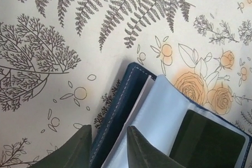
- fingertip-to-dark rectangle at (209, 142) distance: 9.7 cm.
